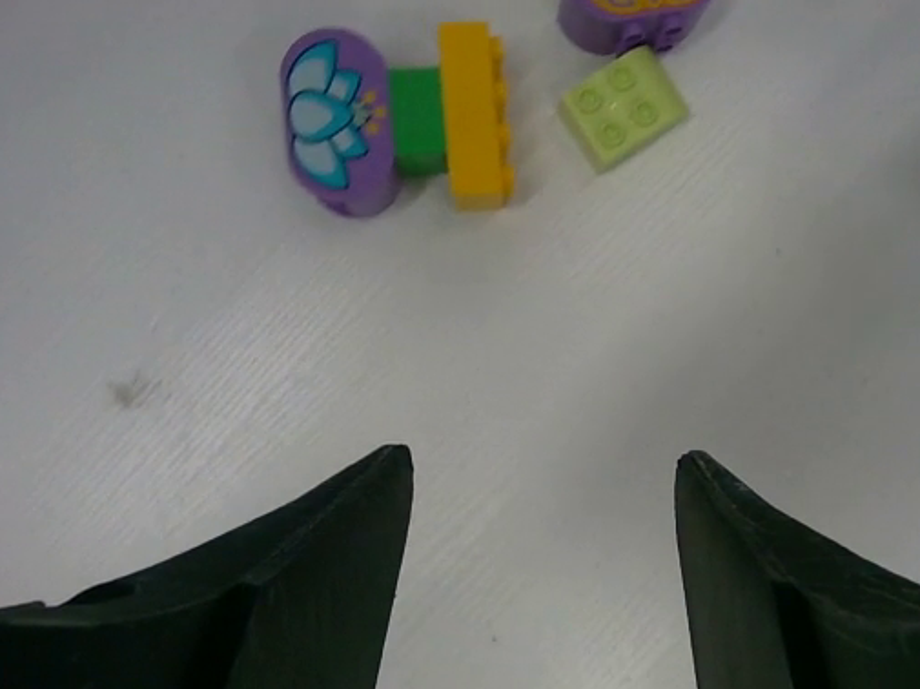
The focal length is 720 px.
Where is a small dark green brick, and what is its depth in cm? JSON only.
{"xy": [414, 119], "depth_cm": 25.8}
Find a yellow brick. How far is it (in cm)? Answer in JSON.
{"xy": [474, 112], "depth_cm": 25.9}
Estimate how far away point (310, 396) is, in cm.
28.7
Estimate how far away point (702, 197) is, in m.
0.302
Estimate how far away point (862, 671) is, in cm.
5.5
